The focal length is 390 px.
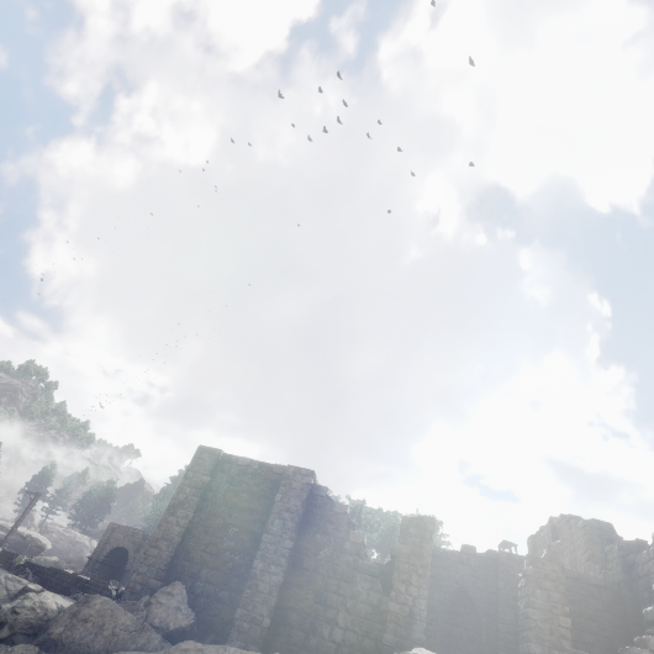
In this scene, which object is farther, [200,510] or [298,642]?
[200,510]

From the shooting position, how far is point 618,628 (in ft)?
53.7

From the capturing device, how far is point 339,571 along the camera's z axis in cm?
1480

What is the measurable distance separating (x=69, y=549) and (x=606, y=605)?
2278 inches

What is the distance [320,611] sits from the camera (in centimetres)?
1398

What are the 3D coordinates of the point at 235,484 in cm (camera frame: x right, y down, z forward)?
(-422, 752, 1771)

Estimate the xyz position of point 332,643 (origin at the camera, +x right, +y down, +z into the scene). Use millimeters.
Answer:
(190, 11409, 13300)

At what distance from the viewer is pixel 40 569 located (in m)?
19.6

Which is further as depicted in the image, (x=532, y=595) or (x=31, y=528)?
(x=31, y=528)

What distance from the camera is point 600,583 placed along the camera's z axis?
57.4ft

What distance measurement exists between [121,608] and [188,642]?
3705 mm

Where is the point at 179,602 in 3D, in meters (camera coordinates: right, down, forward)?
(-4.98, 9.53, 12.82)

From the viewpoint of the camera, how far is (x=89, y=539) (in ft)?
169

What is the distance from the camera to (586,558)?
21716mm

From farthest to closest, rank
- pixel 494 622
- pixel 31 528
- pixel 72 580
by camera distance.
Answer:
1. pixel 31 528
2. pixel 72 580
3. pixel 494 622

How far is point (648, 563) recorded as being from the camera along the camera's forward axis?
1618 cm

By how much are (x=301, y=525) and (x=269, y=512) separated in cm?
151

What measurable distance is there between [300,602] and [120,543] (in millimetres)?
26763

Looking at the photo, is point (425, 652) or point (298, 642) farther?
point (298, 642)

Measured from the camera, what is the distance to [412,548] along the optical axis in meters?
14.8

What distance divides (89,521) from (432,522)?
74.8 metres

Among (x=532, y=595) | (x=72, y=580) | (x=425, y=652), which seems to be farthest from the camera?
(x=72, y=580)

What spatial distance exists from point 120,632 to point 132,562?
23.9 metres
